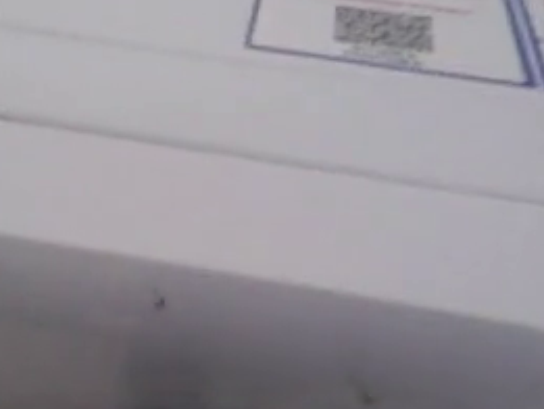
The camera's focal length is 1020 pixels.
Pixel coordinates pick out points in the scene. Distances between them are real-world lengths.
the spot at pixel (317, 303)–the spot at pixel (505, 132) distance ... 0.05 m
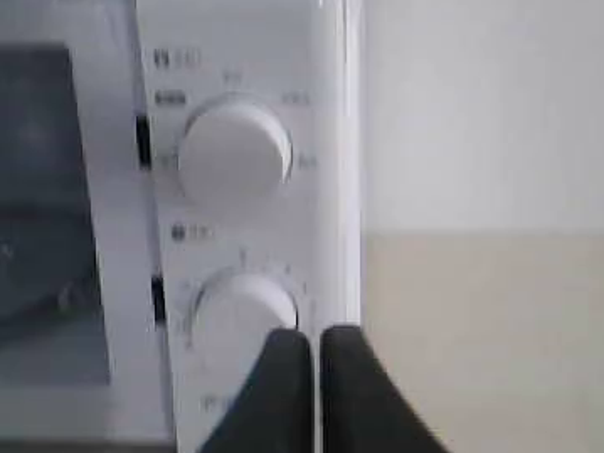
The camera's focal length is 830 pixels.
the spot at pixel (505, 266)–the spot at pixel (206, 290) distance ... 0.38 m
